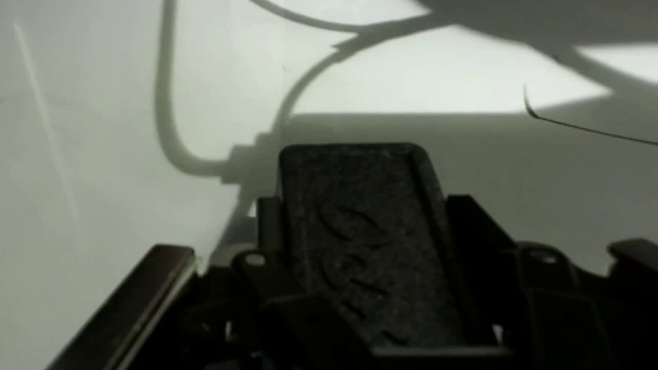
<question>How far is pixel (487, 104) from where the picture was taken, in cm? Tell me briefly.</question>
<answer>The estimated depth of pixel (487, 104) from the camera is 27.4 centimetres.</answer>
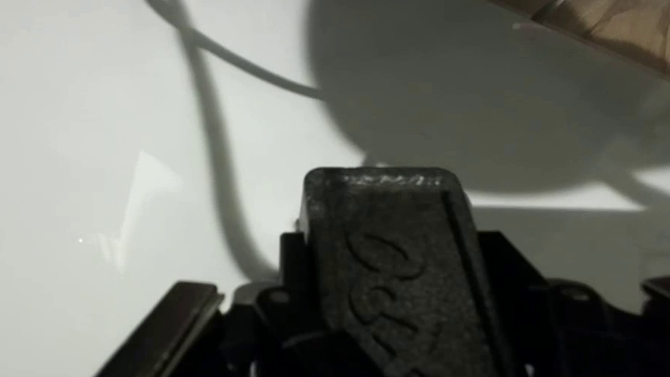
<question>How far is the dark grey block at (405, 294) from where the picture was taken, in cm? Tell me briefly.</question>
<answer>The estimated depth of the dark grey block at (405, 294) from the camera is 14.0 centimetres.</answer>
